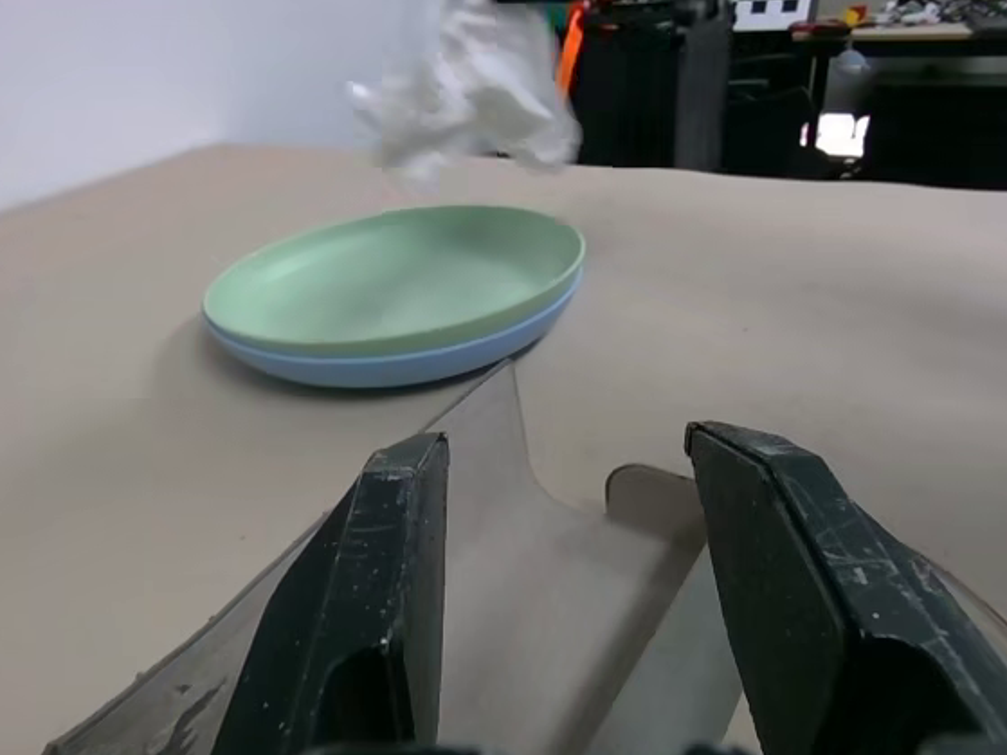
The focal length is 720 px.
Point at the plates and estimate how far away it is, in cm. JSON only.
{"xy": [393, 300], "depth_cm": 36.7}
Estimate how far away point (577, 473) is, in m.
0.23
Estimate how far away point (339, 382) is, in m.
0.28
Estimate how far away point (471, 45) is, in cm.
27.1
